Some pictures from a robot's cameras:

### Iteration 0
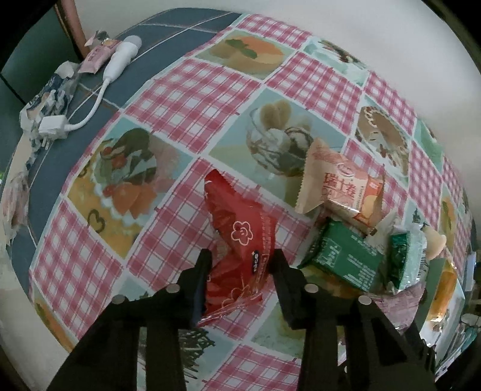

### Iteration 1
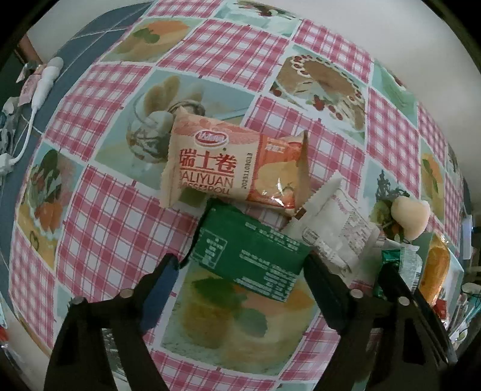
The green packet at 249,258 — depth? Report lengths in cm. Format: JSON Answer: {"estimate_cm": 10.8}
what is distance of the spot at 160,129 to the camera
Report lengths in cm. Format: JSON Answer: {"estimate_cm": 13.8}
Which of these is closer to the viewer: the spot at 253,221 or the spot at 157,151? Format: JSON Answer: {"estimate": "spot at 253,221"}
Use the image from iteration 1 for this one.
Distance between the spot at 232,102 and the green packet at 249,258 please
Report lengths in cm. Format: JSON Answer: {"estimate_cm": 13.1}
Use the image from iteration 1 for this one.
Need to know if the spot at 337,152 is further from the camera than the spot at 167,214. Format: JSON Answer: {"estimate": true}
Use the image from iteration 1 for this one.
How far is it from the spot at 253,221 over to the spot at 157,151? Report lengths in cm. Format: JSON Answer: {"estimate_cm": 9.5}
